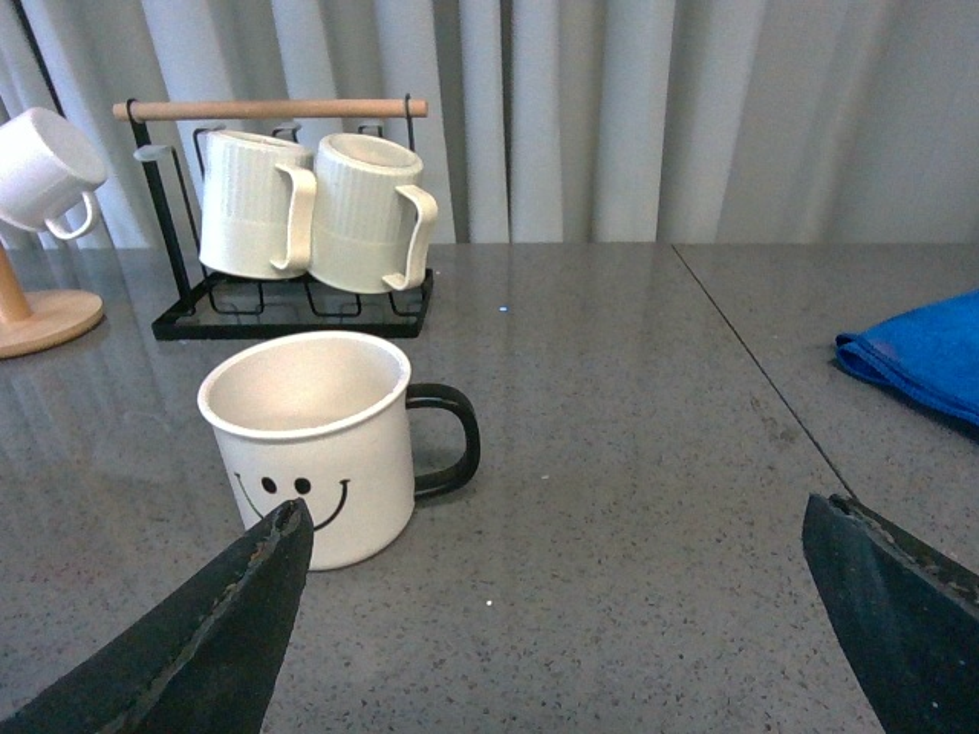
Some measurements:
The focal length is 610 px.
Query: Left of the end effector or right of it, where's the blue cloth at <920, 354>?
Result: Right
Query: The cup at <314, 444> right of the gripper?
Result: No
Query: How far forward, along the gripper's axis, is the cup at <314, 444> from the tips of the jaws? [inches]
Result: 4.9in
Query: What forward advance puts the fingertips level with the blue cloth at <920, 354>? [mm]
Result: 301mm
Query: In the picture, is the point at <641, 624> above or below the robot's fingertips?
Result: Below
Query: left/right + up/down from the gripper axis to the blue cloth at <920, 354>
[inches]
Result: Right by 11.6in; down by 5.1in
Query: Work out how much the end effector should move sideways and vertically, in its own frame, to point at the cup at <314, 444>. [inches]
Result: Left by 3.2in; down by 3.1in
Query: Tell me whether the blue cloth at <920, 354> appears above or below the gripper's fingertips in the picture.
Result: Above
